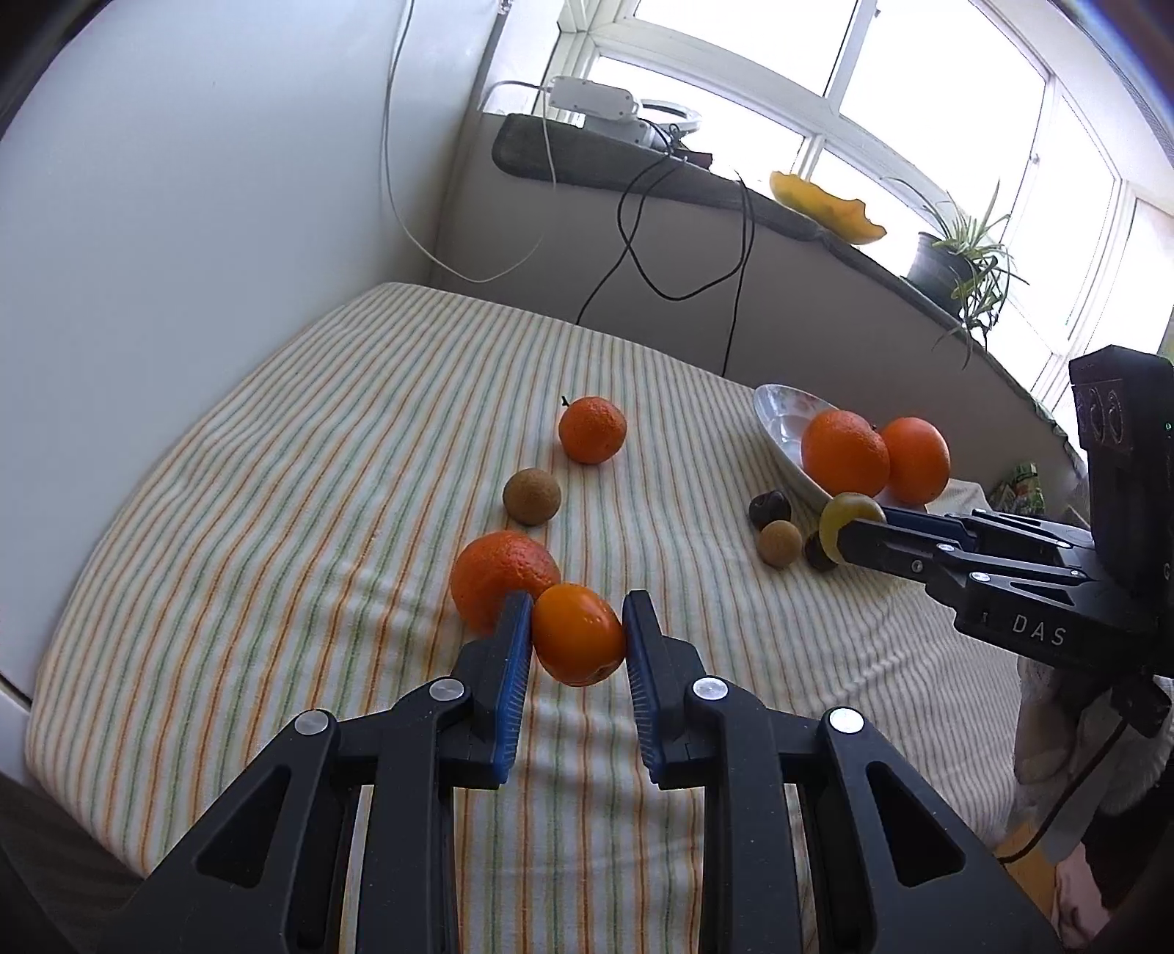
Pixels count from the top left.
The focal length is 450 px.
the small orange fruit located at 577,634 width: 2.2 centimetres
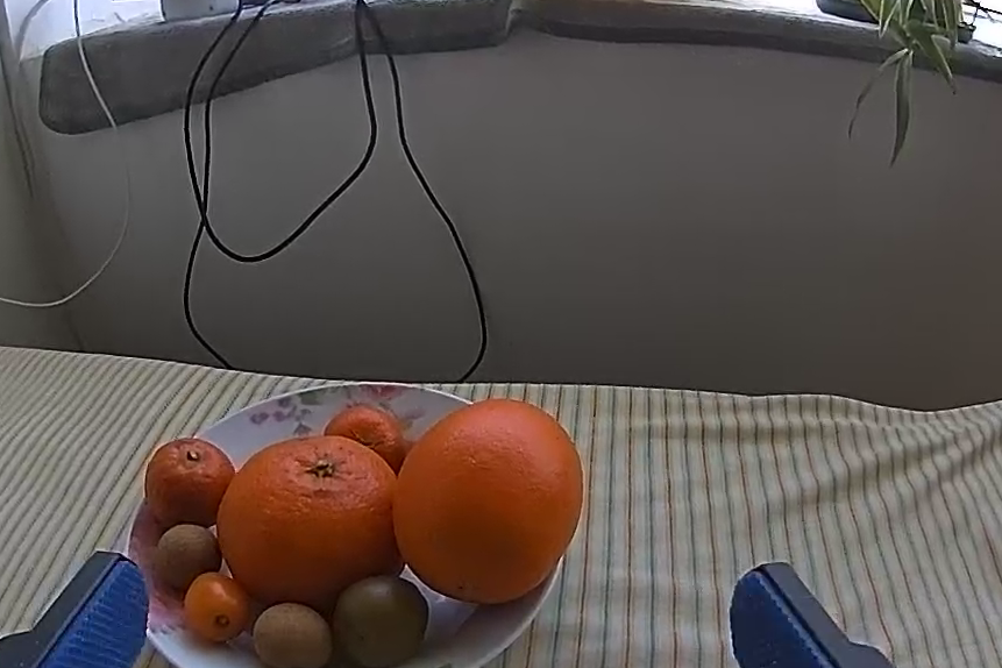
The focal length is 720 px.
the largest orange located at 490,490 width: 6.1 centimetres
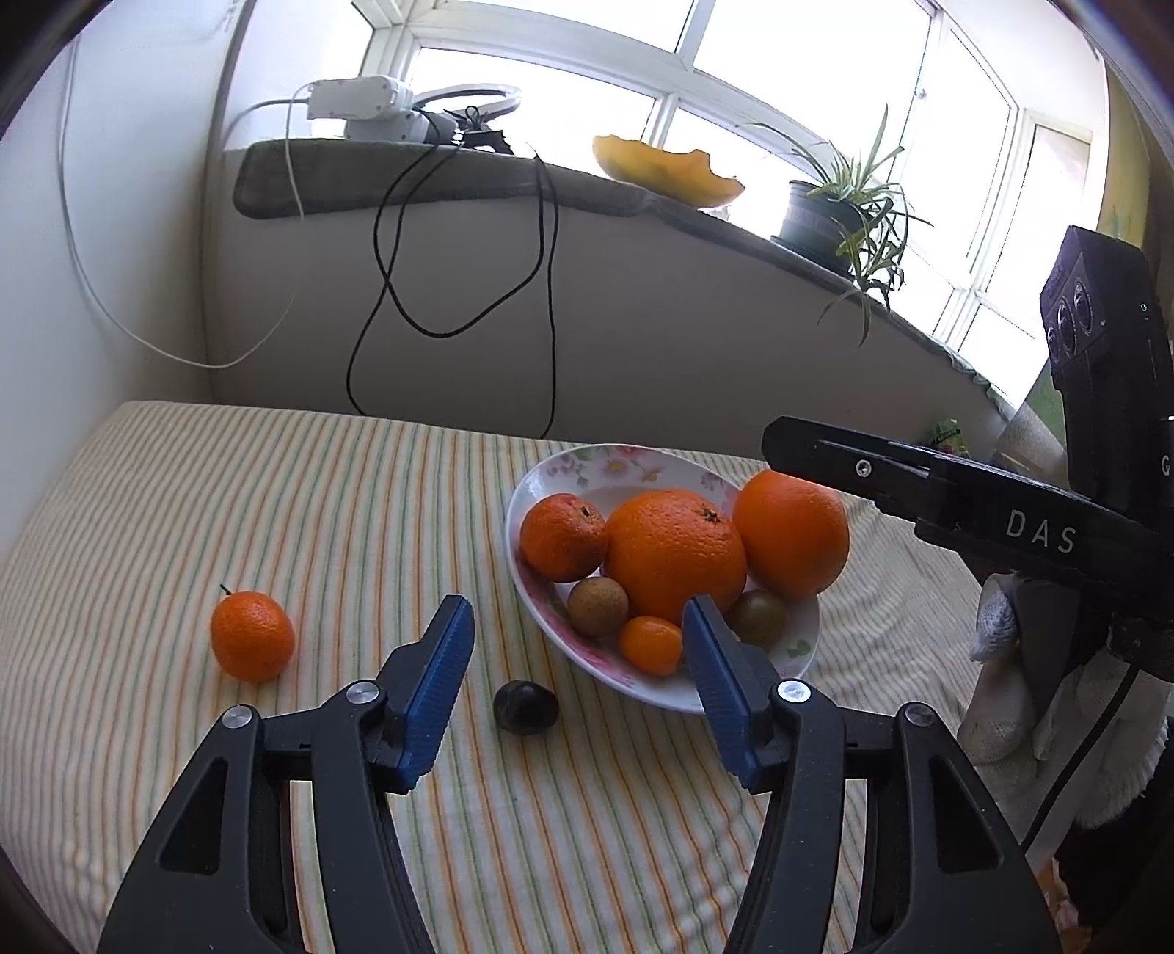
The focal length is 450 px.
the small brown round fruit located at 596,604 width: 2.4 centimetres
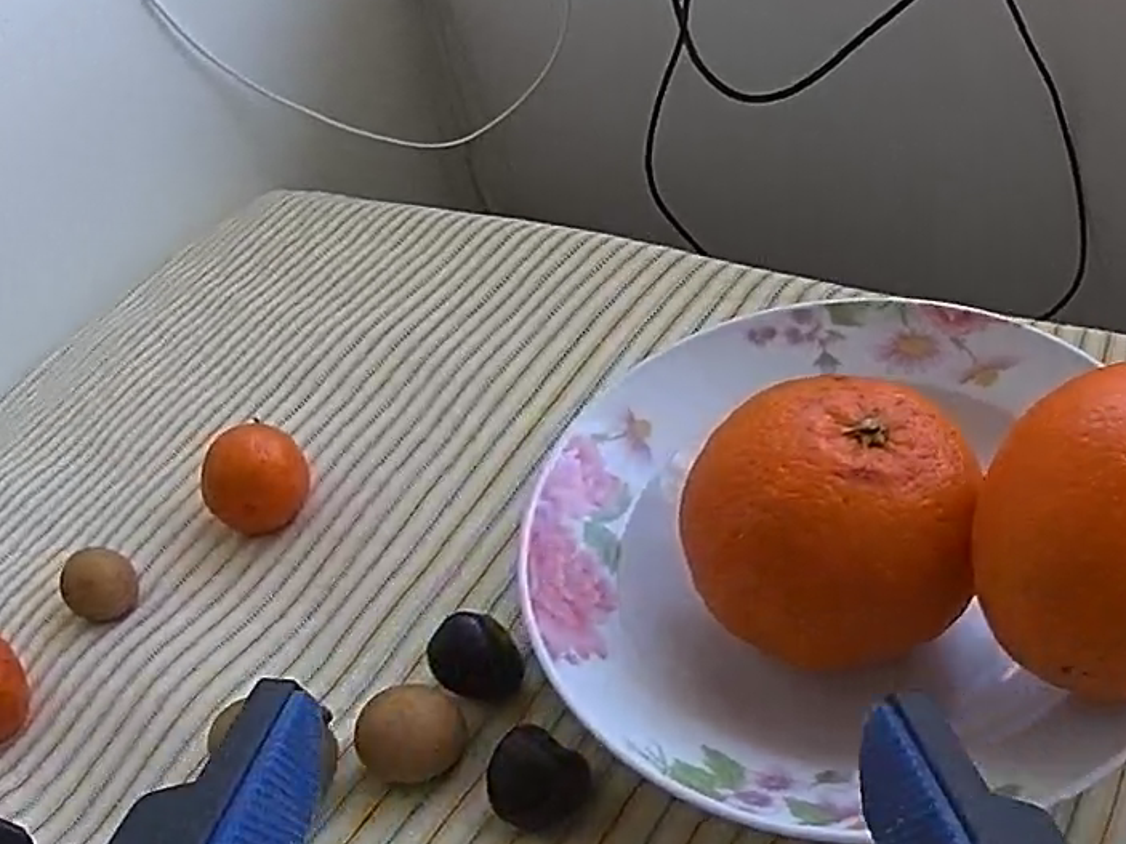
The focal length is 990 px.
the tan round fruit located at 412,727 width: 2.8 centimetres
